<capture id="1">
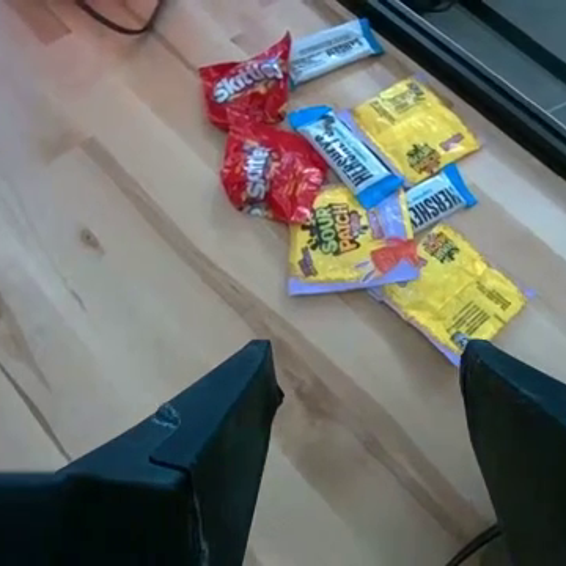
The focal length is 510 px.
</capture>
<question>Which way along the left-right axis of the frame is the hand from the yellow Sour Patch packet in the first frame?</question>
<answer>left</answer>
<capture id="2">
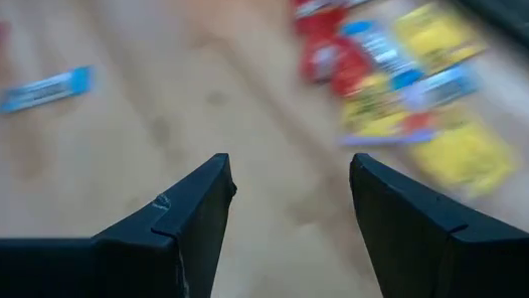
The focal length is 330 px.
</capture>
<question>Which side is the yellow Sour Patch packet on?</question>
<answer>right</answer>
